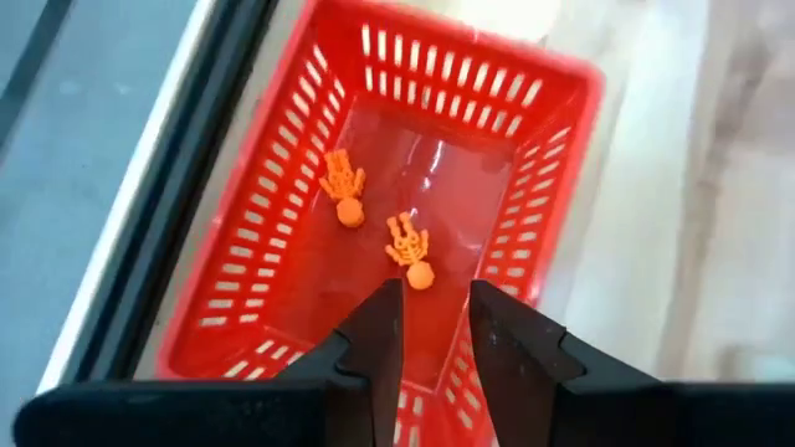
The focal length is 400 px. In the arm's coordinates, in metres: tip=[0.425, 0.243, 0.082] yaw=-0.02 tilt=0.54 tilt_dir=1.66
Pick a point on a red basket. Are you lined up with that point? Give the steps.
Red basket: at (276, 236)
Where the gripper would land: (435, 299)
Offset right in the image ≈ -0.069 m
Offset up in the image ≈ 0.028 m
Image right, in the arm's axes = (cos(yaw), sin(yaw)) = (cos(-0.02), sin(-0.02)) = (1.000, -0.020)
Image up, in the arm's axes = (-sin(yaw), cos(yaw)) = (0.020, 1.000)
Move = offset right × image right + offset up × image up = -0.069 × (1.000, -0.020) + 0.028 × (0.020, 1.000) = (-0.068, 0.029) m
Target = tip + move = (0.425, 0.243) + (-0.068, 0.029) = (0.357, 0.272) m
Distance to move = √((-0.068)² + 0.029²) = 0.074 m
Lined up (within 0.02 m)? 0.074 ≥ 0.02, so no
